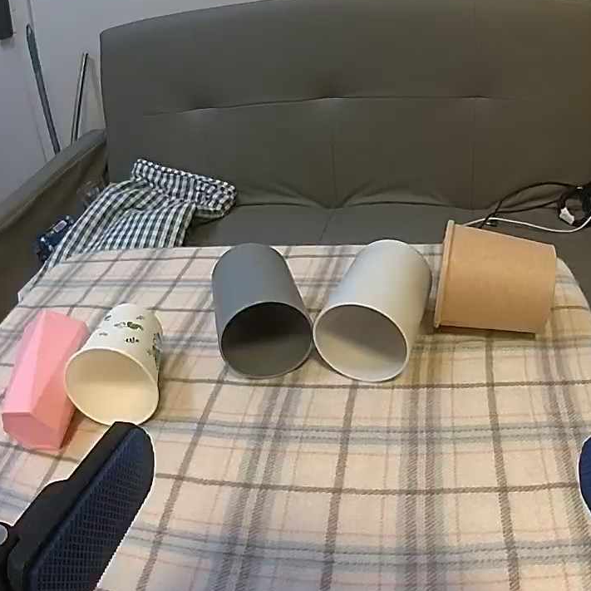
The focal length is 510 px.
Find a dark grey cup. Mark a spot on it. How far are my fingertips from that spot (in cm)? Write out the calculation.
Where the fingertips would meet: pixel (373, 422), depth ≈ 12.9 cm
Dark grey cup: pixel (265, 332), depth ≈ 41.5 cm
Forward = object depth − fingertip depth = 41.5 − 12.9 = 28.6 cm
Right of the fingertips ≈ -8.7 cm
Down from the fingertips ≈ 0.5 cm
Total distance = √(forward² + right² + down²) = √(28.6² + (-8.7)² + 0.5²) = 29.9 cm
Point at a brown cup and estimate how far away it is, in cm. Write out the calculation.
Location: (495, 283)
Edge pixels: (490, 328), (503, 234)
Apparent span = √((503 − 490)² + (328 − 234)²) = 95 px
Real span ≈ 7.3 cm
Distance from the camera = focal length × real span ÷ apparent span = 510 × 7.3 ÷ 95 = 39.2 cm
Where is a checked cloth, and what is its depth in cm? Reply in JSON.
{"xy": [412, 515], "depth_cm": 27.7}
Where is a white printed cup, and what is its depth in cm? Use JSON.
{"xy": [112, 376], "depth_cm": 34.1}
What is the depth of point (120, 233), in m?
0.91
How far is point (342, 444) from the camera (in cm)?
32.7
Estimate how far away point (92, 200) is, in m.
1.08
